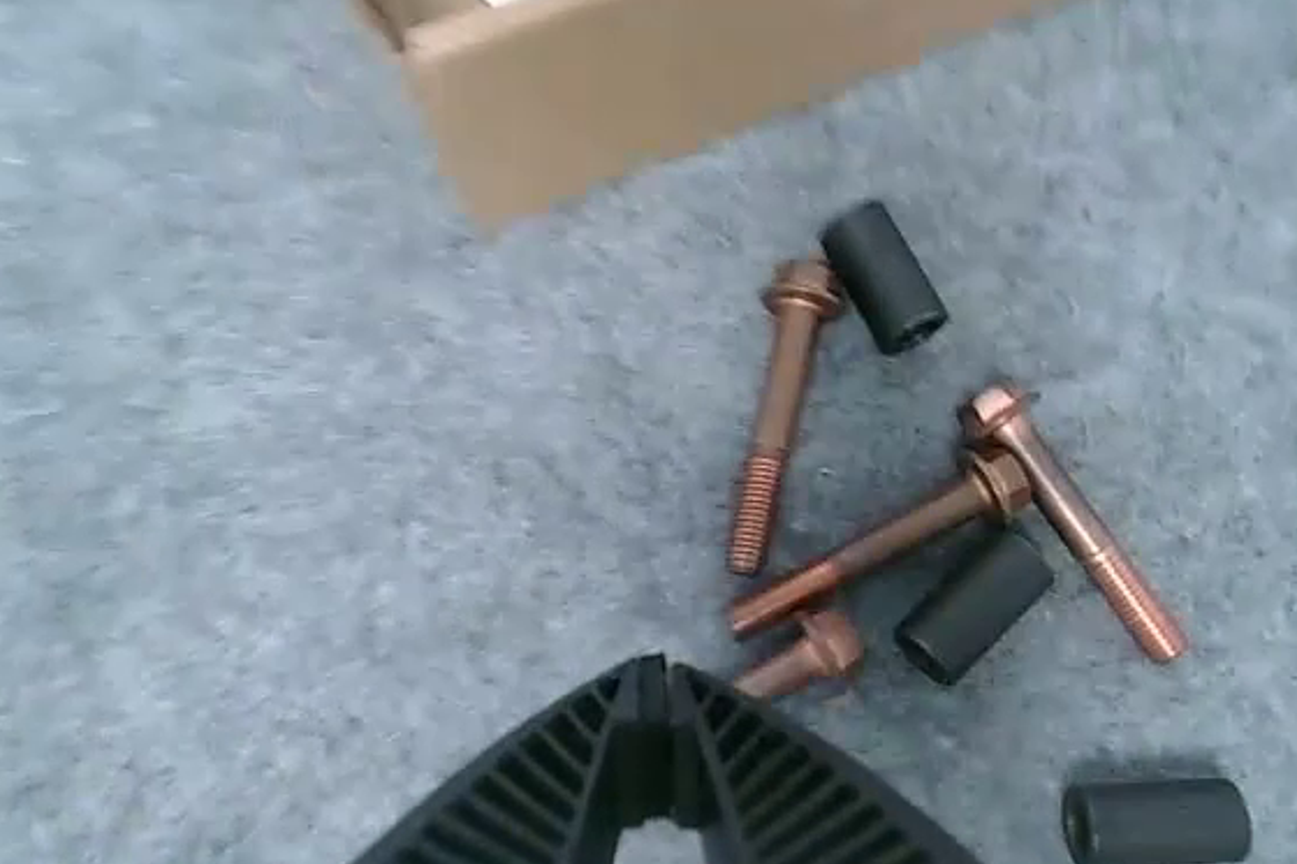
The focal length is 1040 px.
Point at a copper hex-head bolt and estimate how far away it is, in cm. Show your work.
Position in the image: (994, 418)
Edges: (982, 395), (1158, 662)
Apparent size = sqrt((1158 - 982)^2 + (662 - 395)^2) = 320 px
Actual size: about 7.2 cm
Distance from the camera = focal length * actual size / apparent size = 1040 * 7.2 / 320 = 23.4 cm
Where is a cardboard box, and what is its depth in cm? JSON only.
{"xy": [603, 75], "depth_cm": 22.6}
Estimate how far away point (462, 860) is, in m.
0.089
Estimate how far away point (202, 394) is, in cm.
24.9
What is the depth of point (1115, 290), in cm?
26.4
